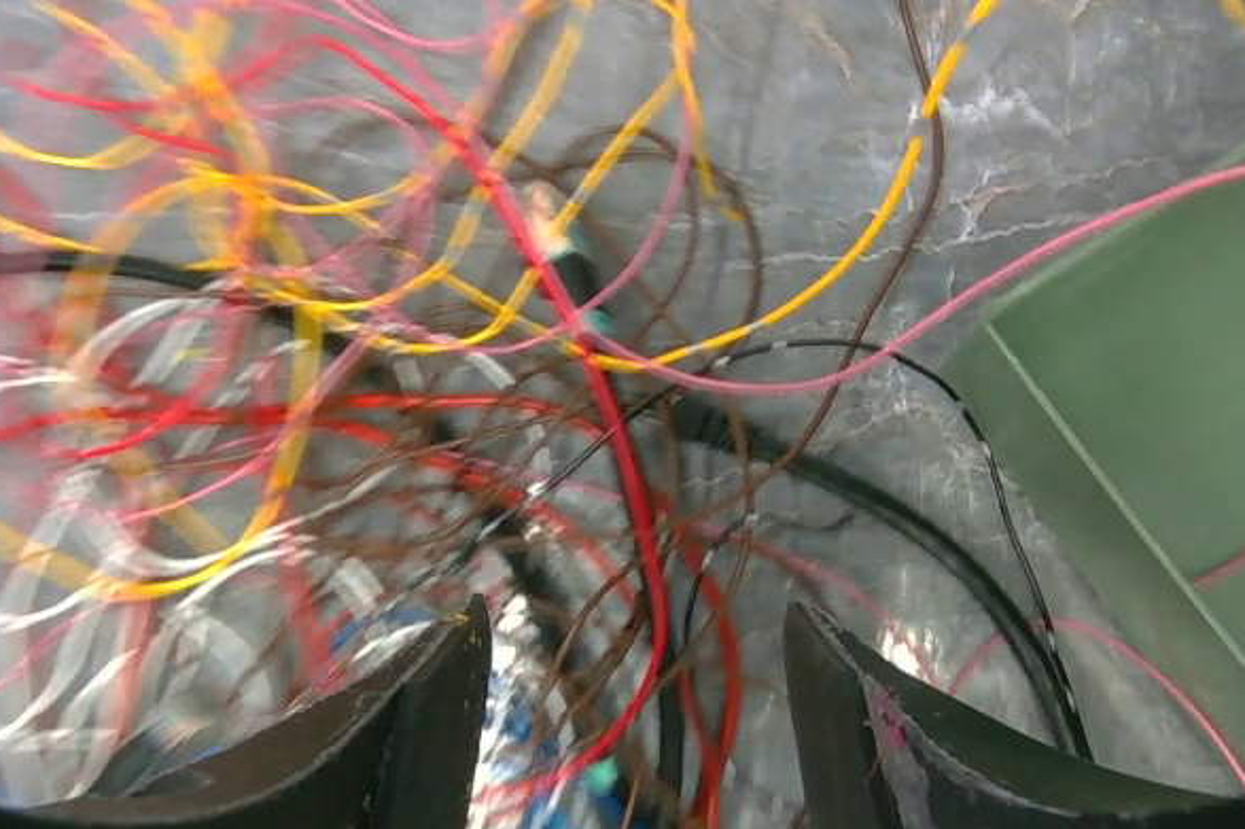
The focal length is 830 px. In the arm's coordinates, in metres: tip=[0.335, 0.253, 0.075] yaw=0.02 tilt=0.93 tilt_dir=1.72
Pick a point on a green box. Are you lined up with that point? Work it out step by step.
Green box: pixel (1148, 382)
Where the gripper would land, going straight down: (678, 605)
Offset right in the image ≈ 0.111 m
Offset up in the image ≈ 0.052 m
Image right, in the arm's axes = (cos(yaw), sin(yaw)) = (cos(0.02), sin(0.02)) = (1.000, 0.020)
Image up, in the arm's axes = (-sin(yaw), cos(yaw)) = (-0.020, 1.000)
Move = offset right × image right + offset up × image up = 0.111 × (1.000, 0.020) + 0.052 × (-0.020, 1.000) = (0.110, 0.054) m
New position = tip + move = (0.335, 0.253) + (0.110, 0.054) = (0.445, 0.307) m
Distance to move = √(0.110² + 0.054²) = 0.123 m
Lined up (within 0.02 m)? 0.123 ≥ 0.02, so no
